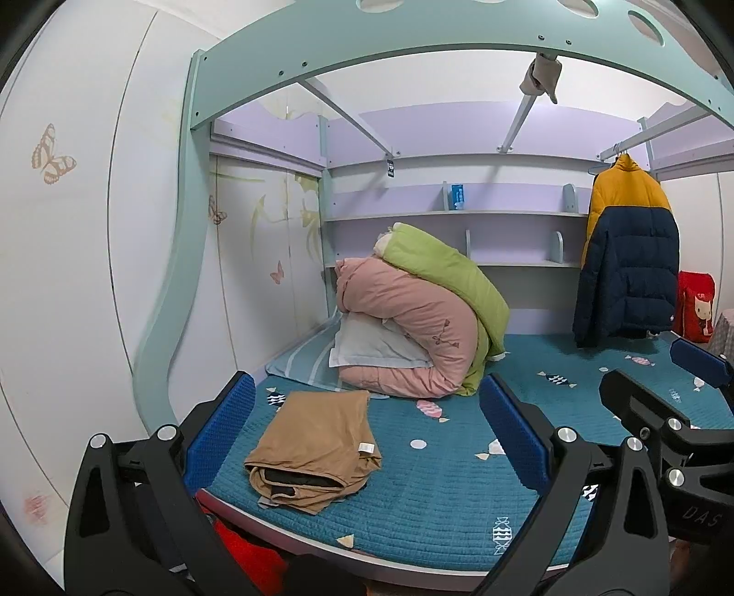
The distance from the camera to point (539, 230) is 44.7 in.
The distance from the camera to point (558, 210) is 43.0 in.
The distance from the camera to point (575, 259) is 42.5 in.
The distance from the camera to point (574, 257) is 42.6 in.
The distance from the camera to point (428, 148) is 48.5 in.
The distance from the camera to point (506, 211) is 43.1 in.
